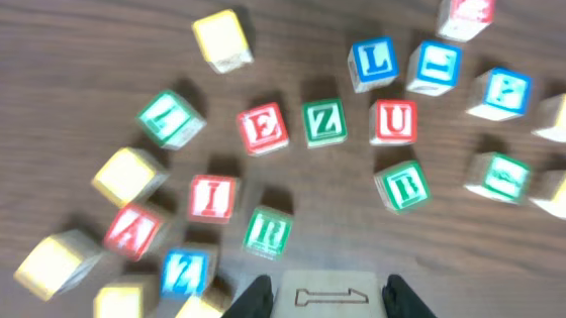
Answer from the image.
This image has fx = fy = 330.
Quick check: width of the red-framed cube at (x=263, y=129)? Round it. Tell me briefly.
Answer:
To fit around the red-framed cube at (x=263, y=129), the fingers should spread 3 cm.
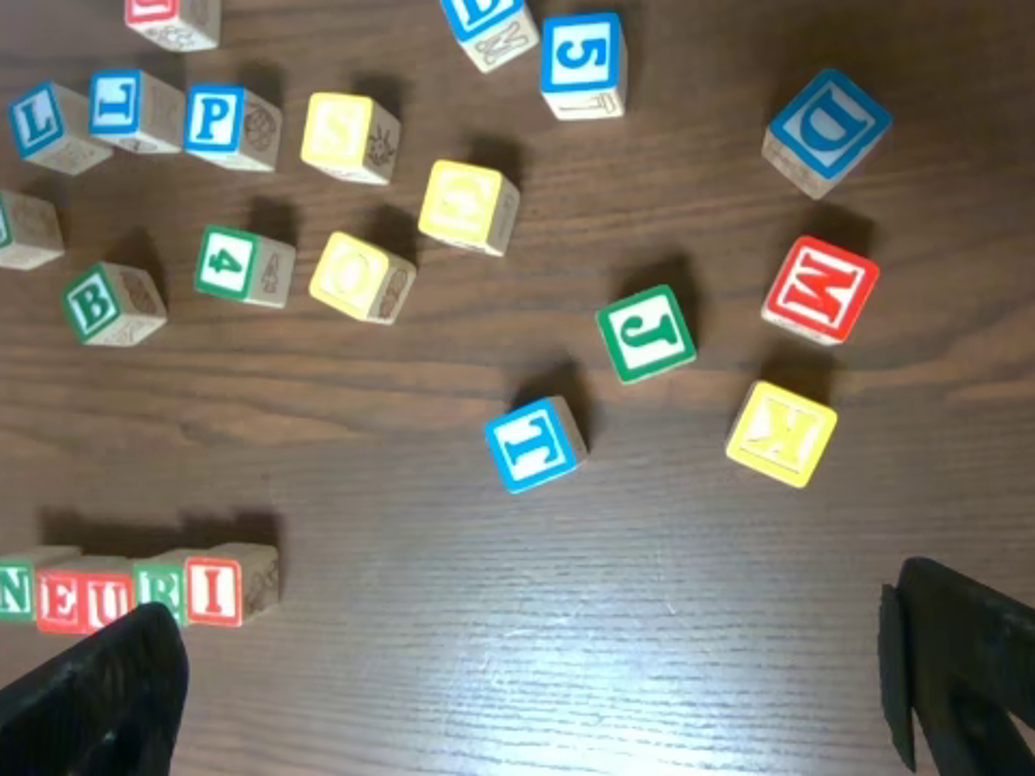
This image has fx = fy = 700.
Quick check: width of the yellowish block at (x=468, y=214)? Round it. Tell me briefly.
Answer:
To fit around the yellowish block at (x=468, y=214), the fingers should spread 4 cm.
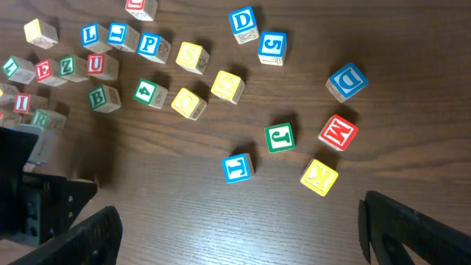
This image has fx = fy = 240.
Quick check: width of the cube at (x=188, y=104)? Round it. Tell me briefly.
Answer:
To fit around the cube at (x=188, y=104), the fingers should spread 4 cm.
